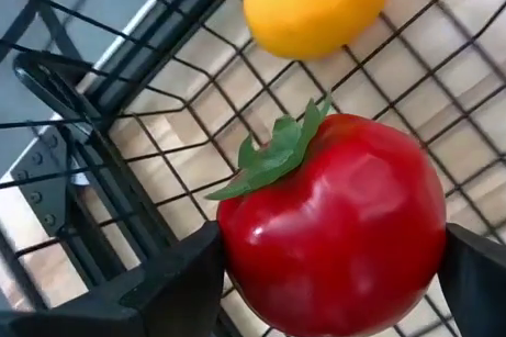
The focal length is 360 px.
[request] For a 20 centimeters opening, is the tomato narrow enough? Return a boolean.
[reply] true
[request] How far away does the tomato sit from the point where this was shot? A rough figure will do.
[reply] I'd say 8 centimeters.
